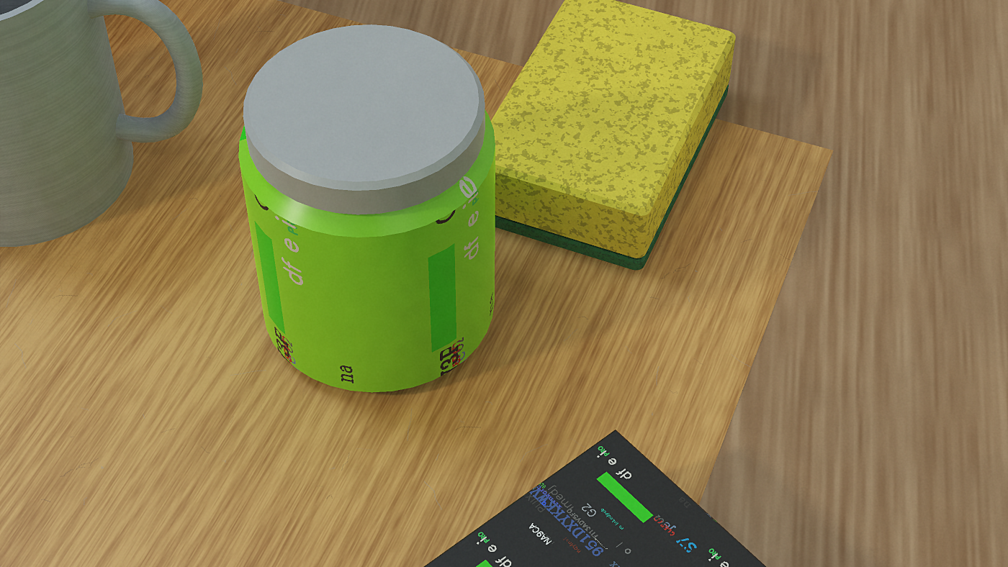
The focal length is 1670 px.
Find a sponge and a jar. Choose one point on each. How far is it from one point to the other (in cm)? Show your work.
Sponge: at (607, 127), depth ≈ 65.1 cm
Jar: at (371, 206), depth ≈ 53.2 cm
Gap in the image plane ≈ 9.0 cm
Depth gap = 65.1 - 53.2 = 11.9 cm
Straight-line distance = √(gap in the image plane² + depth gap²) = √(9.0² + 11.9²) = 14.9 cm
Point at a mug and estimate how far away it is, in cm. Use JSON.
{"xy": [75, 111], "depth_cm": 62.3}
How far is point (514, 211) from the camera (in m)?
0.649
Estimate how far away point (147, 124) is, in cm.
65.5
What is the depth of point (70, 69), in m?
0.610
